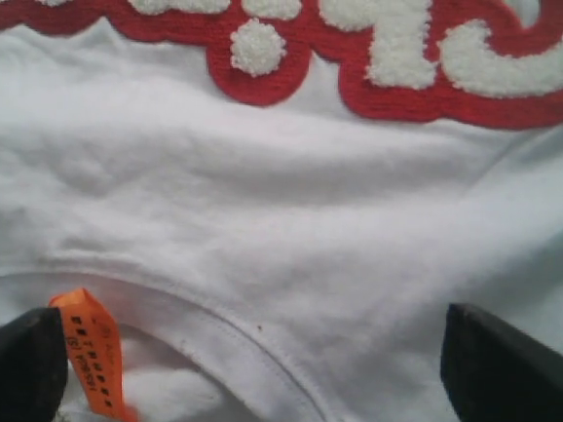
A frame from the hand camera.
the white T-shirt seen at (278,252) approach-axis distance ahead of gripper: 5 cm.
